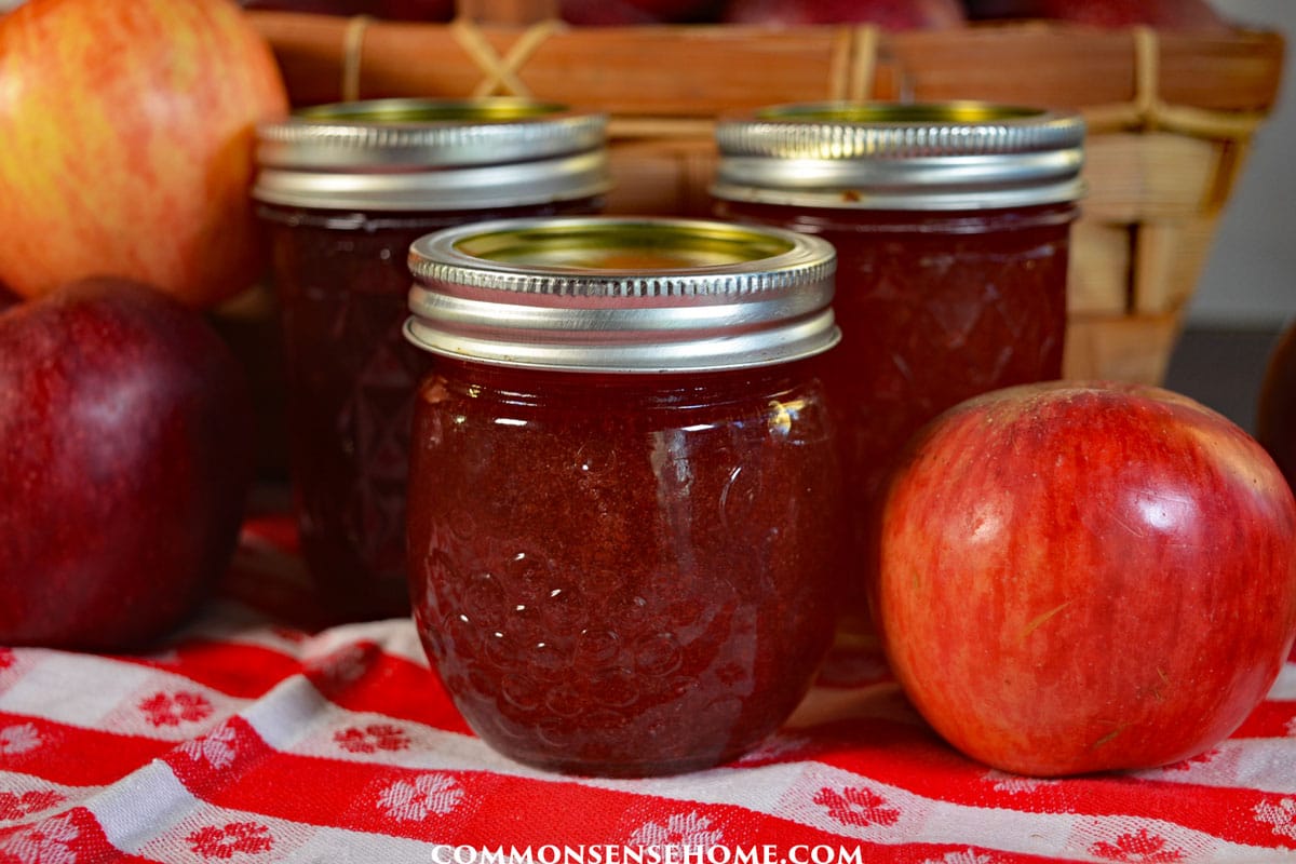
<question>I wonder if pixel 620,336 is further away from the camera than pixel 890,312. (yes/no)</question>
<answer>No.</answer>
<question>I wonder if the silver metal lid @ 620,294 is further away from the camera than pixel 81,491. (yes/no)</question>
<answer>No.</answer>
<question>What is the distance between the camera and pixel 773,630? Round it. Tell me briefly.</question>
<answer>Roughly 16 inches from the viewpoint.</answer>
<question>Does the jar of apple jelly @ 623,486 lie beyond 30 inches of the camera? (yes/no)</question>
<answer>No.</answer>
